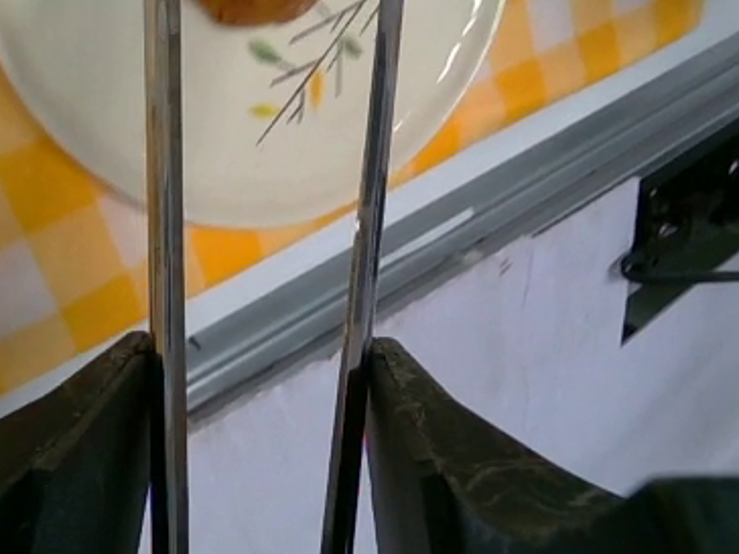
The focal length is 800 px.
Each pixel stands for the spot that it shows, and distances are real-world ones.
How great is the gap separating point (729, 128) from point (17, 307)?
0.442m

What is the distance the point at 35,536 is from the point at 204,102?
0.194 m

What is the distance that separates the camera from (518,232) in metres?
0.410

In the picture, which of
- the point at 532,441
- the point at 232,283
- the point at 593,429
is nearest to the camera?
the point at 232,283

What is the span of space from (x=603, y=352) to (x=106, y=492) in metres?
0.450

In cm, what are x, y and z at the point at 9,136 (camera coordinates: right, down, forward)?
(-10.4, -4.1, 22.1)

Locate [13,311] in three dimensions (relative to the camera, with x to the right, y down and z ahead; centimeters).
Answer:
(-11.2, 1.1, 24.1)

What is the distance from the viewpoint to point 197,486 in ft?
1.066

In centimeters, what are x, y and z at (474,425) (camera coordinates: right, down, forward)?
(1.3, 1.8, 10.0)

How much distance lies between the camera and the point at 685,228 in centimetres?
52.0

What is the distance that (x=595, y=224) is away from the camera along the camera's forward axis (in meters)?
0.453

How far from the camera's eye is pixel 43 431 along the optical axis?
0.304ft

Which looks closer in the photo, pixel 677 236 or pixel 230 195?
pixel 230 195

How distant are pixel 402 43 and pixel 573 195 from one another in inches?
6.70

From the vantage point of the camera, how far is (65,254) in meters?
0.245

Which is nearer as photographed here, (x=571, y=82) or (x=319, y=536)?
(x=571, y=82)

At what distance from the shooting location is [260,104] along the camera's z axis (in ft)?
0.880

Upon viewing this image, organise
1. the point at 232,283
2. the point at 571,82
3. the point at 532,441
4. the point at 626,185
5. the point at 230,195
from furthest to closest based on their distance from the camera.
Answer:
the point at 532,441 → the point at 626,185 → the point at 571,82 → the point at 232,283 → the point at 230,195

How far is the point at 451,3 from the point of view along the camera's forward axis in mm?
309

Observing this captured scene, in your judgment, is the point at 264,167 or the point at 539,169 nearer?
the point at 264,167

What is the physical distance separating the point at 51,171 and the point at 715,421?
0.623m

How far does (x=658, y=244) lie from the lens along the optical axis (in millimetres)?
505

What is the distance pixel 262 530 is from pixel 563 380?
21.9cm
